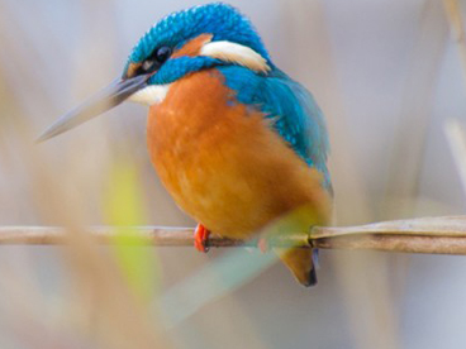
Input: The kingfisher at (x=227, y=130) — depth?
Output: about 50.5 cm
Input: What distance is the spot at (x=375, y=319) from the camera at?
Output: about 41.3 cm
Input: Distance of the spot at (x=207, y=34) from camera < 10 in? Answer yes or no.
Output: no
